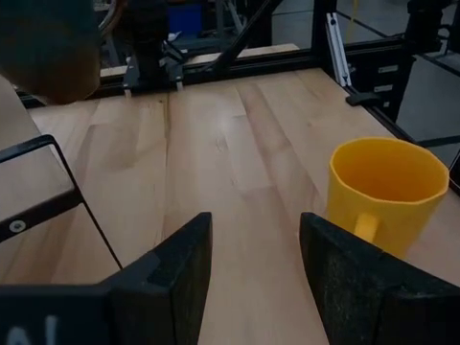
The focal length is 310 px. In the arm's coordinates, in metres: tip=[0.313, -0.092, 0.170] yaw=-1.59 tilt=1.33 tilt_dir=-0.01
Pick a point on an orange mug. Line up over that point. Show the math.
Orange mug: pixel (389, 192)
Going straight down, the gripper lands: below the image
Gap right in the image ≈ 0.134 m
Gap up in the image ≈ 0.158 m
Image right, in the arm's axes = (cos(yaw), sin(yaw)) = (cos(-1.59), sin(-1.59)) = (-0.019, -1.000)
Image up, in the arm's axes = (-sin(yaw), cos(yaw)) = (1.000, -0.019)
Move = gap right × image right + gap up × image up = 0.134 × (-0.019, -1.000) + 0.158 × (1.000, -0.019) = (0.155, -0.137) m
Goal = tip + move = (0.313, -0.092) + (0.155, -0.137) = (0.468, -0.229) m
Distance to move = √(0.155² + (-0.137)²) = 0.207 m
Lined up before the move (within 0.02 m)? 0.207 ≥ 0.02, so no
